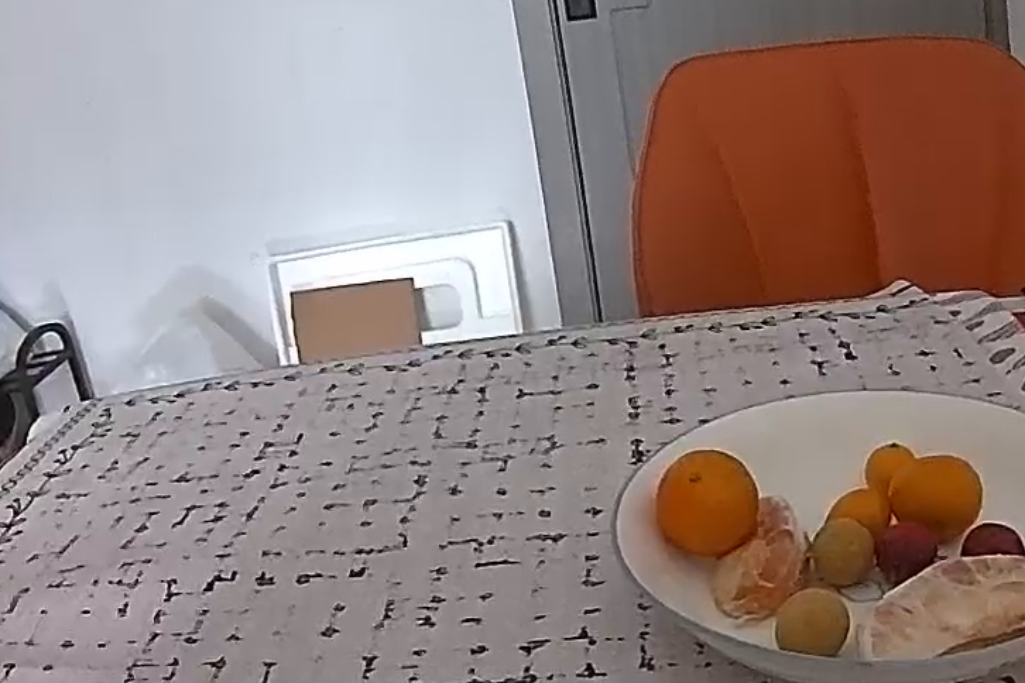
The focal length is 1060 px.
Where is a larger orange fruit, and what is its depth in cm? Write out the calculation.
Pixel: (709, 498)
Endpoints: (707, 450), (707, 556)
Apparent size = 556 - 450 = 106 px
Actual size ≈ 4.2 cm
Distance from the camera = focal length · actual size / apparent size = 1060 · 4.2 / 106 = 42.0 cm
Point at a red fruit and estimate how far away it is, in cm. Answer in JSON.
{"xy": [905, 549], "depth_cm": 38.6}
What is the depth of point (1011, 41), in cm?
166.5
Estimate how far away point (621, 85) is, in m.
1.788
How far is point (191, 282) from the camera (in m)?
2.019
